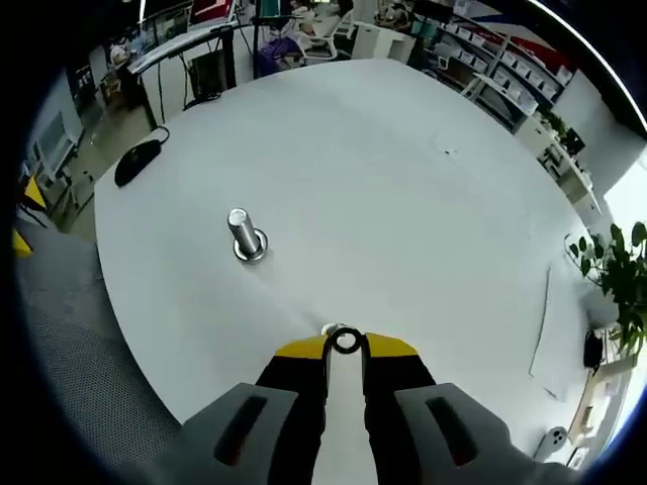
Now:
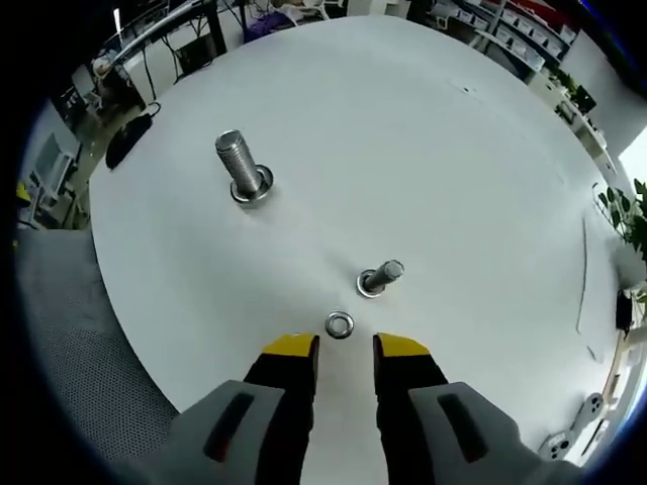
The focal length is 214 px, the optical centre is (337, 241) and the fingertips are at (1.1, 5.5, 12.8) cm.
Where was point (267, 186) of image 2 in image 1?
[263, 249]
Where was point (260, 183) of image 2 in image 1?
[257, 246]
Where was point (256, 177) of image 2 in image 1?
[255, 242]
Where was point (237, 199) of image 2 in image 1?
[237, 256]
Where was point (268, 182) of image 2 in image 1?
[264, 246]
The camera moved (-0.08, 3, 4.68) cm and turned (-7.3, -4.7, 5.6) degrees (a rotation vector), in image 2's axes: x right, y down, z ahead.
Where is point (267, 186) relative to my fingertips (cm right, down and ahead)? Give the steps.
In image 1: (263, 249)
Lens distortion: too large to triangulate
Depth ≈ 15.2 cm
Right of the camera ≈ -5.3 cm
Down from the camera ≈ -4.2 cm
From the fingertips = (right, down, depth) - fingertips = (-5.3, -4.2, 15.2) - (1.1, 5.5, 12.8) = (-6.4, -9.7, 2.4) cm
Between the fingers? no
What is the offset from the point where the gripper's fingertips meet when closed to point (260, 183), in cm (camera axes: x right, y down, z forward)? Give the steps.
In image 1: (257, 246)
Lens distortion: too large to triangulate
Depth ≈ 15.0 cm
Right of the camera ≈ -5.8 cm
Down from the camera ≈ -4.4 cm
From the fingertips = (right, down, depth) - fingertips = (-5.8, -4.4, 15.0) - (1.1, 5.5, 12.8) = (-6.9, -9.9, 2.2) cm
Between the fingers? no
